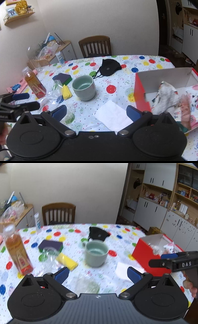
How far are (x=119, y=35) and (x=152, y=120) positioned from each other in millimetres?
1231

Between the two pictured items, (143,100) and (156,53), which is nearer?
(143,100)

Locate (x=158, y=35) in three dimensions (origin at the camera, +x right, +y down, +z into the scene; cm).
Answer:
(85.5, -67.4, 93.1)

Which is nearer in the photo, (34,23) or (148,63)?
(148,63)

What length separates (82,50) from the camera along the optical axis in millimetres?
1260

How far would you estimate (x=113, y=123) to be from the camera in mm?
270

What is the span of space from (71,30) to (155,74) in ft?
4.037

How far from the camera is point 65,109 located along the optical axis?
0.122m

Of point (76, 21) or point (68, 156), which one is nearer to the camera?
point (68, 156)

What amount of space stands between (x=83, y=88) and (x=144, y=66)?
345 millimetres

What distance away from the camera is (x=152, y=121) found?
0.072m

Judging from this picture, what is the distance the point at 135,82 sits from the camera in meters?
0.280

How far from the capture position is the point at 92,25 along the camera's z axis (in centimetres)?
102.1

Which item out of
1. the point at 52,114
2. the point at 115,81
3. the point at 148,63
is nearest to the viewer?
the point at 52,114

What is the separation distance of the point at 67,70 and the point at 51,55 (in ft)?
1.576

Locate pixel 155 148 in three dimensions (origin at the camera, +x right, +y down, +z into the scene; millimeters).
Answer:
(32, 35, 34)

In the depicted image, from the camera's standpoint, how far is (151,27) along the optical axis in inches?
35.01

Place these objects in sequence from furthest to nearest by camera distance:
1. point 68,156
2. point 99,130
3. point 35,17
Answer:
point 35,17, point 99,130, point 68,156

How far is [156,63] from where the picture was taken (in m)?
0.451

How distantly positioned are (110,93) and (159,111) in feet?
0.708

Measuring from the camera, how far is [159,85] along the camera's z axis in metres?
0.292

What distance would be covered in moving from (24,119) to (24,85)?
0.763 metres

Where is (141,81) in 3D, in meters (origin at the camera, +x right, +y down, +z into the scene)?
(0.150, -0.010, 0.287)
